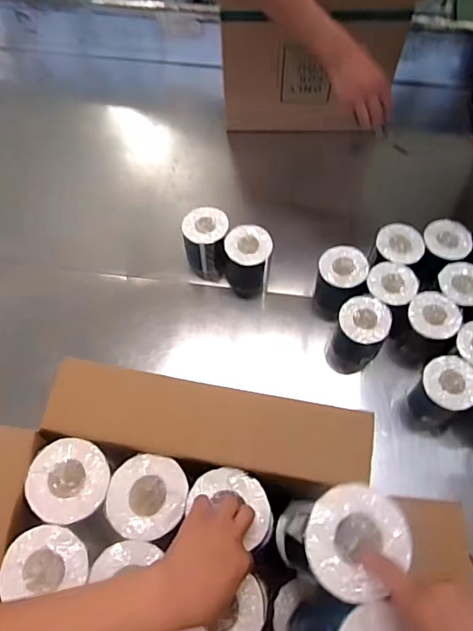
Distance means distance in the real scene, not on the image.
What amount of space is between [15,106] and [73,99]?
17.3 cm

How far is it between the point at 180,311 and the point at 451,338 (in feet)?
1.730

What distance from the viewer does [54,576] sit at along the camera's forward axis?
20.35 inches

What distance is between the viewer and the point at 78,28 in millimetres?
1306

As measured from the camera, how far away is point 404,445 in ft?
2.998

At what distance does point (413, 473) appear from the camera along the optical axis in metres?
0.900

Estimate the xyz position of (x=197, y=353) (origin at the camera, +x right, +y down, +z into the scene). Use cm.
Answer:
(-8.0, 7.9, 99.0)

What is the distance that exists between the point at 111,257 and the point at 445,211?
1127mm

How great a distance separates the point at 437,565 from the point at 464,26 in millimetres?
1150

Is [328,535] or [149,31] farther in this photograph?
[149,31]

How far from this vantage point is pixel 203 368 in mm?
987

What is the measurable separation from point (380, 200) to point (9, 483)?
5.315 feet

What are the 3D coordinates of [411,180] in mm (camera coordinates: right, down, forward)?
(597, -459, 1684)

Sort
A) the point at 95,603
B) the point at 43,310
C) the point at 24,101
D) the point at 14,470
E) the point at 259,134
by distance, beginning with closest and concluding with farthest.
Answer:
the point at 95,603, the point at 14,470, the point at 43,310, the point at 259,134, the point at 24,101

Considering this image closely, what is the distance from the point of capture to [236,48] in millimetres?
1042

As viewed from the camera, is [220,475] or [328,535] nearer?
[328,535]

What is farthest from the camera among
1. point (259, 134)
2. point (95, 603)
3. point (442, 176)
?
point (442, 176)

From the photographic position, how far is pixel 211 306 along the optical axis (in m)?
1.028

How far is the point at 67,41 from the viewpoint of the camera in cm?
132.0

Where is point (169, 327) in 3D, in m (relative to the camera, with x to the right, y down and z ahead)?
(-0.141, 0.025, 1.016)

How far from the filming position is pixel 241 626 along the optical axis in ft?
1.625

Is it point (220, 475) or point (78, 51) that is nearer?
point (220, 475)

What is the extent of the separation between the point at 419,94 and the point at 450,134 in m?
0.161
